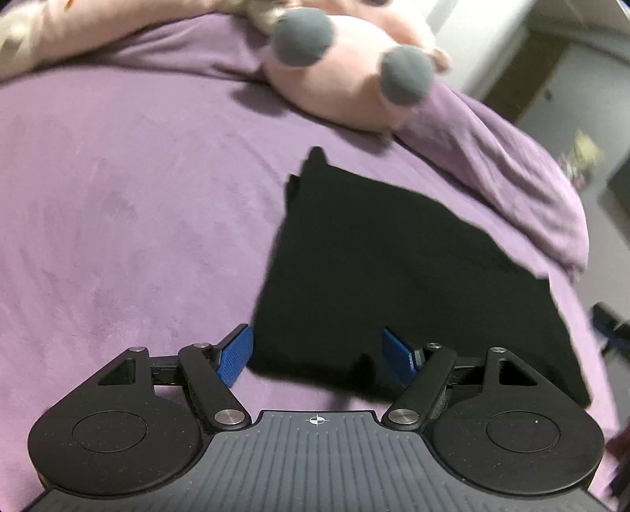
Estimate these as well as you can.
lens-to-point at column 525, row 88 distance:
220 cm.
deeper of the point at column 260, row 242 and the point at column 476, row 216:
The point at column 476, row 216.
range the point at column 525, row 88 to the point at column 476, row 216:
323 cm.
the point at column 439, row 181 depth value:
49 cm.
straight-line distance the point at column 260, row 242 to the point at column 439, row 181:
40 cm.
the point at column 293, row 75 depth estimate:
40 cm.
